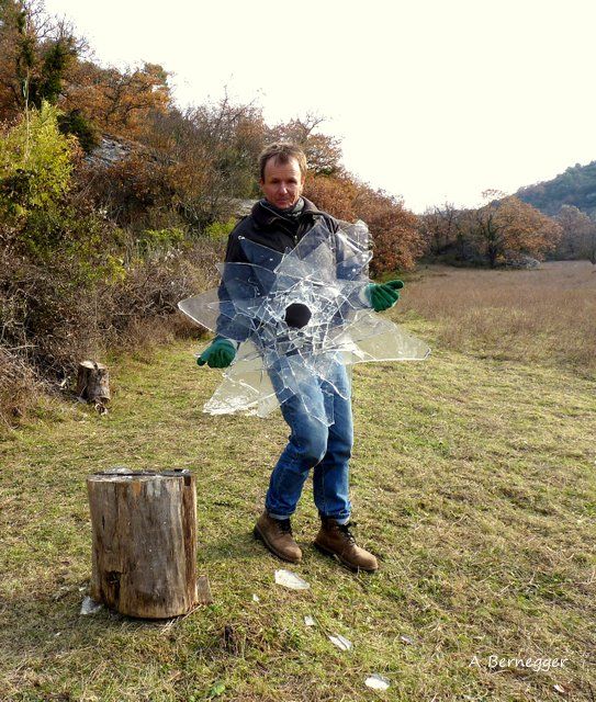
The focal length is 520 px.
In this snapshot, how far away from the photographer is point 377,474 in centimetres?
377

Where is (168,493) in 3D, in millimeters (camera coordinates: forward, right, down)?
(2014, -502, 551)

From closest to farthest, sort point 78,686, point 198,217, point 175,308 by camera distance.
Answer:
point 78,686 < point 175,308 < point 198,217

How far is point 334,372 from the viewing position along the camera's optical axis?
2416 millimetres

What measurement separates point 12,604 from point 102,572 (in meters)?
0.49

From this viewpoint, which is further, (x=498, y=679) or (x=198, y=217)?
(x=198, y=217)

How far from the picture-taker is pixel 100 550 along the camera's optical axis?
2047 mm

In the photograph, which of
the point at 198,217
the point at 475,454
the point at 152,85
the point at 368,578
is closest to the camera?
the point at 368,578

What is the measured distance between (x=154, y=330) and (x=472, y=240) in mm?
32812

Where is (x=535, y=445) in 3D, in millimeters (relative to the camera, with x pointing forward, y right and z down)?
(4496, 2052, 822)

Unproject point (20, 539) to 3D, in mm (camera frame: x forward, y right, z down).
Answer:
(2752, -1471, 997)

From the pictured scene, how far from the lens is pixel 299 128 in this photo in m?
24.6

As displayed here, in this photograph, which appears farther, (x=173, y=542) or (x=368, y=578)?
(x=368, y=578)

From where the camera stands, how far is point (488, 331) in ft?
31.4

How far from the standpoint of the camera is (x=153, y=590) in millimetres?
2006

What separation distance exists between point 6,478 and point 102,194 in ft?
37.9

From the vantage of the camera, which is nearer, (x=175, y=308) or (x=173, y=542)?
(x=173, y=542)

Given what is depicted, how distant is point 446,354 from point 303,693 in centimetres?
702

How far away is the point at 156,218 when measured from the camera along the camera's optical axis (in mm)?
12570

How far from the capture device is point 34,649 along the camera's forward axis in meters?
1.91

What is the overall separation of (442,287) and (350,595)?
1627 cm

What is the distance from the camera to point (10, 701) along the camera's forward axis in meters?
1.68

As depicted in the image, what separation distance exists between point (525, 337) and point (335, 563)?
789 cm
